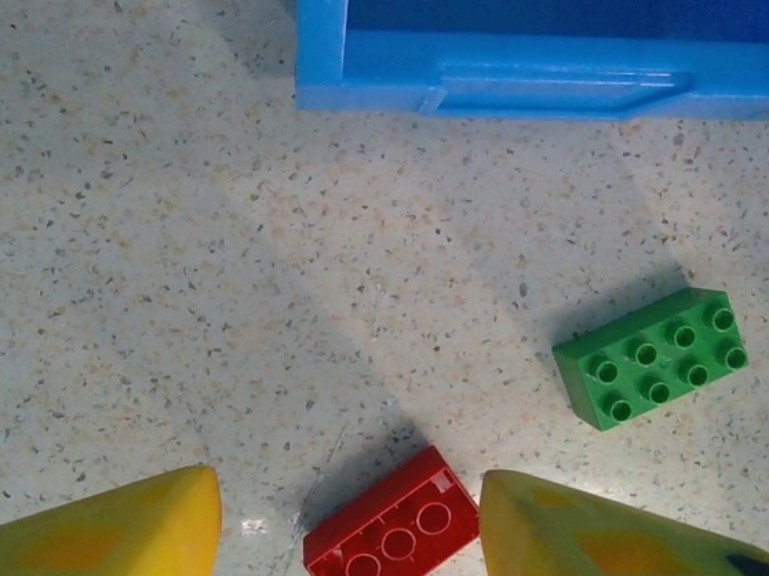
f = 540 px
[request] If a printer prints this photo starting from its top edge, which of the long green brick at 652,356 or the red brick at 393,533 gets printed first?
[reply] The long green brick.
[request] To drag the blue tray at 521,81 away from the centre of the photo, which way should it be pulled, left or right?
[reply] Right.
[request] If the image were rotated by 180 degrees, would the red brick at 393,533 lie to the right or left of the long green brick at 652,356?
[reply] Right.
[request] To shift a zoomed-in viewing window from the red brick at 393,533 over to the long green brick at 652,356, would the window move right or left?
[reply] Right.
